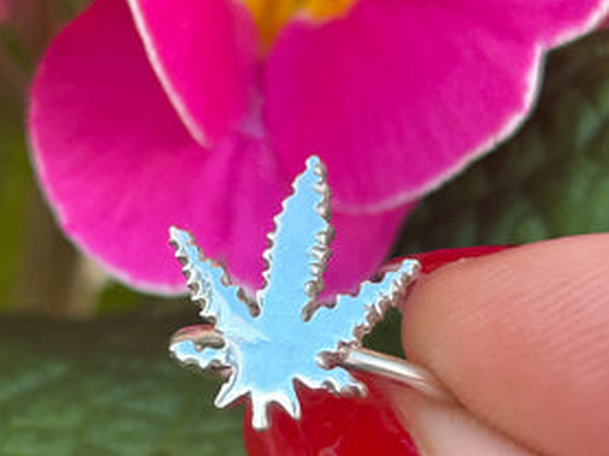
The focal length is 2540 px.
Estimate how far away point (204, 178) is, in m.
0.15
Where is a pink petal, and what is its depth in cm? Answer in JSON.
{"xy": [158, 165], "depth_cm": 14.8}
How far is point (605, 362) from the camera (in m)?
0.15
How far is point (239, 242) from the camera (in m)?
0.15
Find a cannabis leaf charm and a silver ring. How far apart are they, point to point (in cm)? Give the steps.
Cannabis leaf charm: pixel (283, 310), depth ~ 14.4 cm
Silver ring: pixel (342, 360), depth ~ 14.3 cm
Gap in the image plane ~ 0.4 cm
Depth gap = 14.4 - 14.3 = 0.1 cm
Distance = sqrt(gap in the image plane**2 + depth gap**2) = sqrt(0.4**2 + 0.1**2) = 0.4 cm
